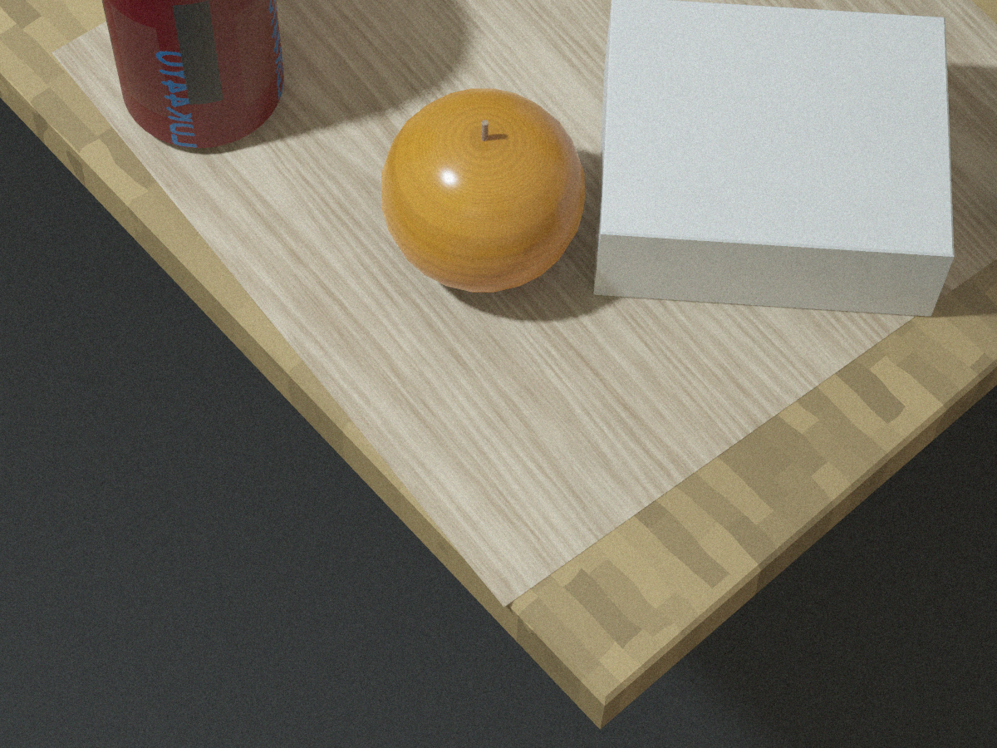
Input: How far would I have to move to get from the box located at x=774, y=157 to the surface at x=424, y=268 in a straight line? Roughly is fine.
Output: roughly 14 centimetres
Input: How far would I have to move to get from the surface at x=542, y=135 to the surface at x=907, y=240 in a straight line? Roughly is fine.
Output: roughly 14 centimetres
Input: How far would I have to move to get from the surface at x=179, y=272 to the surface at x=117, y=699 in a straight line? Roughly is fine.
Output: roughly 66 centimetres
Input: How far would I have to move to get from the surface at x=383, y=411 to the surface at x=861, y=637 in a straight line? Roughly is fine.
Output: roughly 75 centimetres
